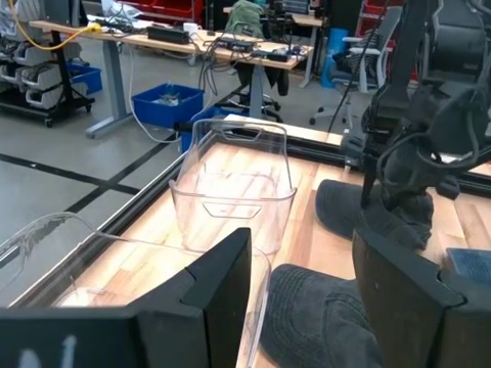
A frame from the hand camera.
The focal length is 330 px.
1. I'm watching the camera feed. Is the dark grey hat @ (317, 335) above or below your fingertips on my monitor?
below
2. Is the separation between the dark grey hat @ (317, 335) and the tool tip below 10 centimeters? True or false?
false
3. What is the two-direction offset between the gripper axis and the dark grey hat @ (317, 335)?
right by 3.5 centimeters, down by 20.6 centimeters
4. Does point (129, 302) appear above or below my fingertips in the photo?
below
